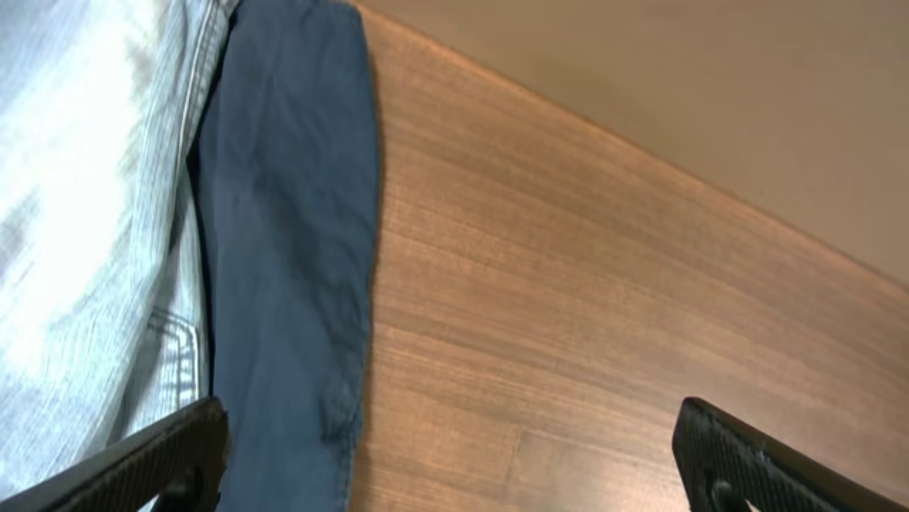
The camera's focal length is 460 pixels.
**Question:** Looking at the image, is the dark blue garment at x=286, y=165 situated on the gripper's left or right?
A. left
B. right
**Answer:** A

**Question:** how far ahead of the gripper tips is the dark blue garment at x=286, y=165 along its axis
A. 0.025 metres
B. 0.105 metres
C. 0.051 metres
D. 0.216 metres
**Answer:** D

